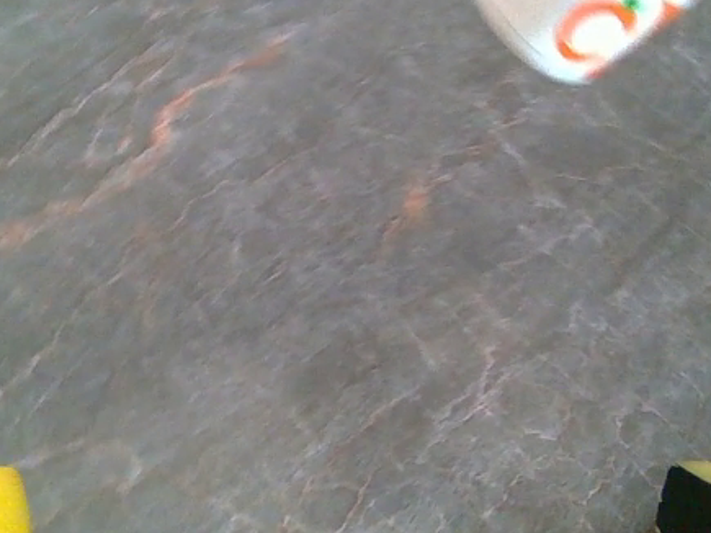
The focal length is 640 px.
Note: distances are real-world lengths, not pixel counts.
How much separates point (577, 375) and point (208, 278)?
155 mm

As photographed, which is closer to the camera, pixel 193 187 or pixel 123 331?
pixel 123 331

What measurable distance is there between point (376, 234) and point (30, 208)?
138mm

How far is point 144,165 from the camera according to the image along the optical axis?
262mm

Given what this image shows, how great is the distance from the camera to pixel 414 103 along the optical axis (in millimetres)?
310

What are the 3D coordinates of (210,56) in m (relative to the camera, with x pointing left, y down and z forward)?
(0.067, -0.097, 0.293)

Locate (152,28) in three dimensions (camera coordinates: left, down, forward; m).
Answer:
(0.094, -0.110, 0.292)

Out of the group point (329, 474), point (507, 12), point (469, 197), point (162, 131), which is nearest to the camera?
point (507, 12)

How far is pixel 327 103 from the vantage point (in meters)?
0.298

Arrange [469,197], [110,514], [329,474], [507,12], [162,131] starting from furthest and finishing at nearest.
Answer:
[469,197] → [162,131] → [329,474] → [110,514] → [507,12]

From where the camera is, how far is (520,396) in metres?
0.258

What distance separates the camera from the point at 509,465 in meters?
0.245

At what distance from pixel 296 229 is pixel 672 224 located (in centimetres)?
18.5

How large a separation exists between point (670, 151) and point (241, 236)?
0.229m

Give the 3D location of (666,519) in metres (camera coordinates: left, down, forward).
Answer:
(-0.044, 0.036, 0.092)

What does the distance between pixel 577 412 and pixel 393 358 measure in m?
0.078

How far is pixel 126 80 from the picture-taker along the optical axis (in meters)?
0.277

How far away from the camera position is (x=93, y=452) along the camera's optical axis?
0.212 m

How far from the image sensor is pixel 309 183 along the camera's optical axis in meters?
0.277

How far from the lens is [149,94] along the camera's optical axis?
0.908 ft

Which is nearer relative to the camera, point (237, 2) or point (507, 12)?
point (507, 12)

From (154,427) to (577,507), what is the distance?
15.9 centimetres

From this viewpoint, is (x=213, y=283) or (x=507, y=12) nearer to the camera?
(x=507, y=12)
